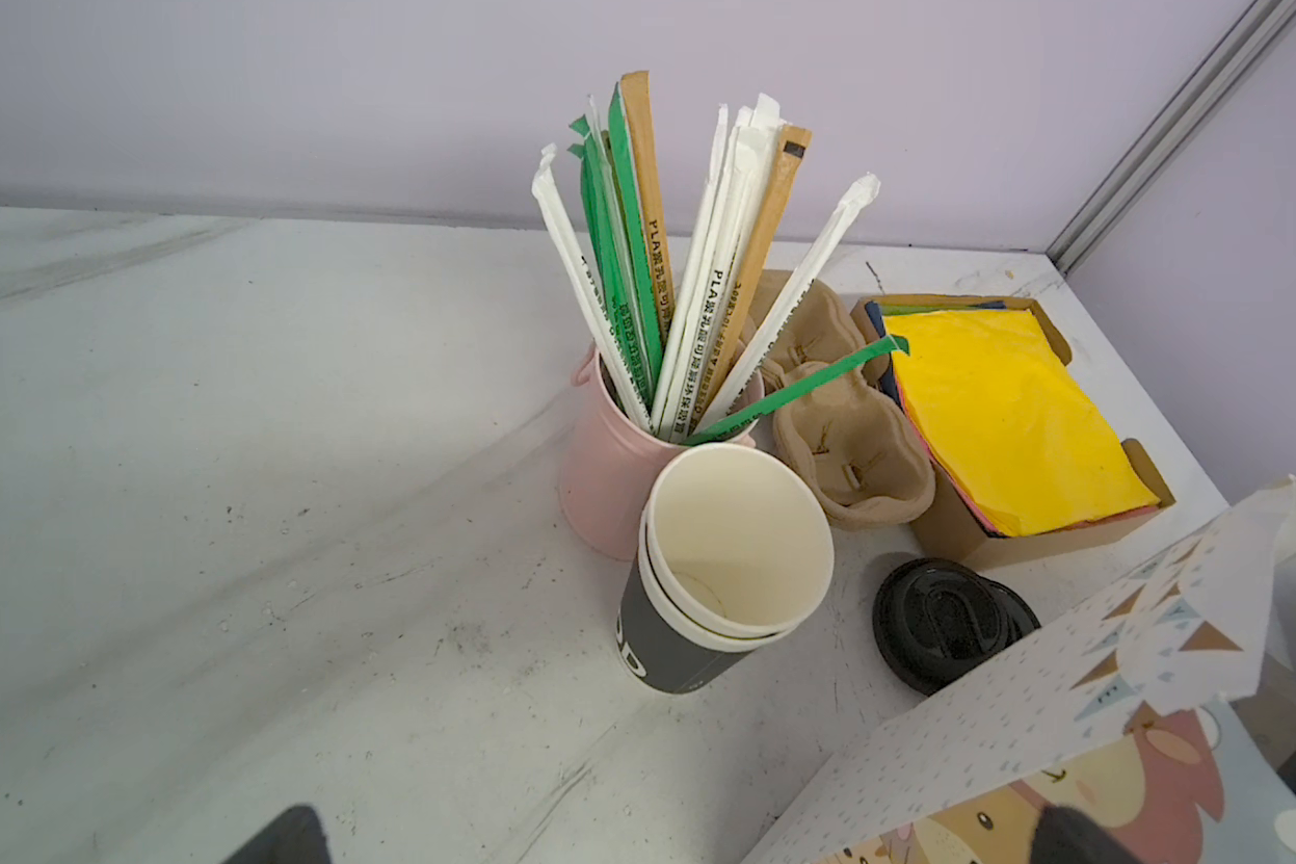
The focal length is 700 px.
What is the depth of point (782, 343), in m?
0.57
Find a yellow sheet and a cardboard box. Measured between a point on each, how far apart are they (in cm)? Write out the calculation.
Yellow sheet: pixel (1015, 430), depth: about 54.0 cm
Cardboard box: pixel (947, 526), depth: about 48.6 cm
Offset across the image: about 9.7 cm
Depth offset = 54.0 - 48.6 = 5.4 cm
Total distance = sqrt(offset across the image^2 + depth offset^2) = sqrt(9.7^2 + 5.4^2) = 11.1 cm
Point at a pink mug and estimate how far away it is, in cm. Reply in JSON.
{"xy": [614, 462], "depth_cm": 36.6}
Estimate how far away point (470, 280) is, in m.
0.52
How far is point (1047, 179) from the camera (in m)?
0.77
